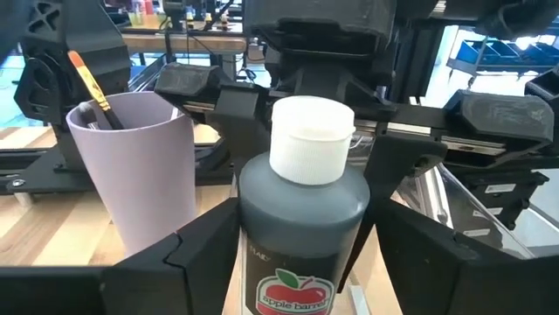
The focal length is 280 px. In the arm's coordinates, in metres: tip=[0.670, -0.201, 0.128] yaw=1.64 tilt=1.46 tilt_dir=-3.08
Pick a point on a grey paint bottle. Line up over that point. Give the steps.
Grey paint bottle: pixel (300, 218)
Where the gripper would land: (307, 209)
Gap right in the image ≈ -0.005 m
Gap up in the image ≈ -0.023 m
Image right, in the arm's axes = (cos(yaw), sin(yaw)) = (cos(1.64), sin(1.64)) = (-0.069, 0.998)
Image up, in the arm's axes = (-sin(yaw), cos(yaw)) = (-0.998, -0.069)
Move = gap right · image right + gap up · image up = -0.005 · (-0.069, 0.998) + (-0.023) · (-0.998, -0.069) = (0.023, -0.003) m
Goal = tip + move = (0.670, -0.201) + (0.023, -0.003) = (0.693, -0.204) m
Distance to move = √(0.023² + (-0.003)²) = 0.023 m
Lined up to begin with (within 0.02 m)? 0.023 ≥ 0.02, so no
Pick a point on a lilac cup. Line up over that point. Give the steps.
Lilac cup: pixel (140, 166)
Where the gripper would land: (307, 209)
Gap right in the image ≈ -0.095 m
Gap up in the image ≈ 0.062 m
Image right, in the arm's axes = (cos(yaw), sin(yaw)) = (cos(1.64), sin(1.64)) = (-0.069, 0.998)
Image up, in the arm's axes = (-sin(yaw), cos(yaw)) = (-0.998, -0.069)
Move = gap right · image right + gap up · image up = -0.095 · (-0.069, 0.998) + 0.062 · (-0.998, -0.069) = (-0.055, -0.099) m
Goal = tip + move = (0.670, -0.201) + (-0.055, -0.099) = (0.615, -0.300) m
Distance to move = √((-0.055)² + (-0.099)²) = 0.113 m
Lined up to begin with (within 0.02 m)? 0.113 ≥ 0.02, so no
